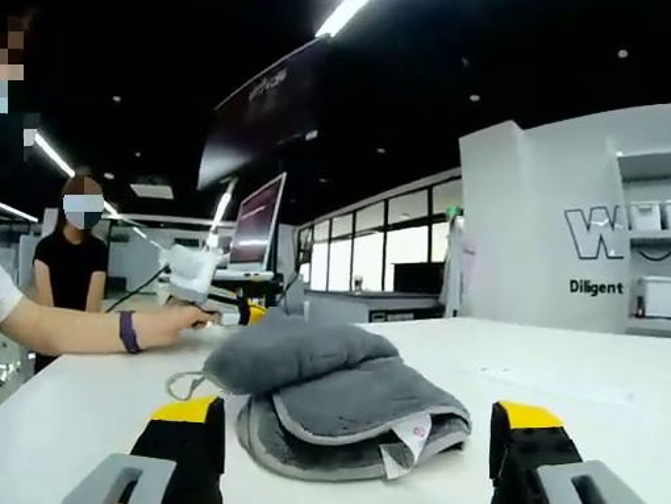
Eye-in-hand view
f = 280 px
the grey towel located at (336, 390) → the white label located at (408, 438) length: 7.7cm.
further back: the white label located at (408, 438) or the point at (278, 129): The point at (278, 129).
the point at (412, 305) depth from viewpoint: 244.3cm.
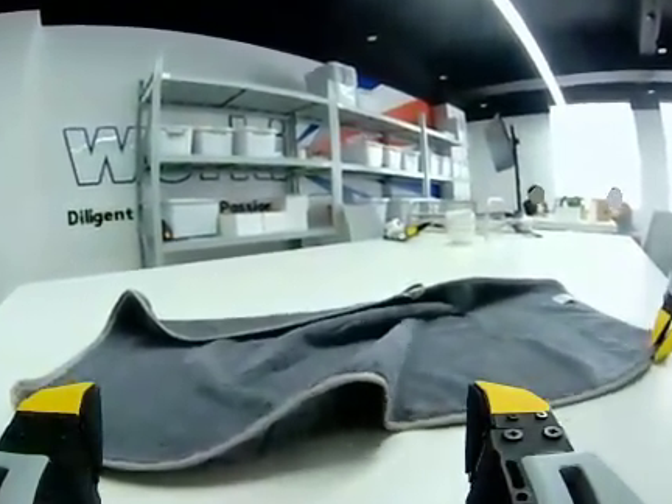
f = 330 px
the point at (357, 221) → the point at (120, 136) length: 203.6cm.
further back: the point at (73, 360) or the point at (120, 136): The point at (120, 136).
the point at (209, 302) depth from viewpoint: 53.1cm.
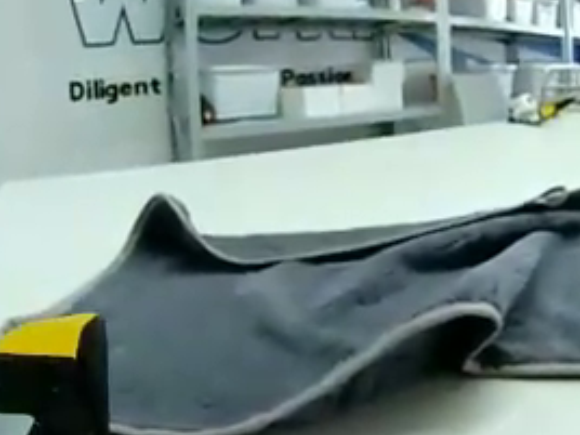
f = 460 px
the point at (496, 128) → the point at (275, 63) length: 183.3cm.
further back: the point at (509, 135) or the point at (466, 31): The point at (466, 31).
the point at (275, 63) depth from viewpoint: 271.5cm.
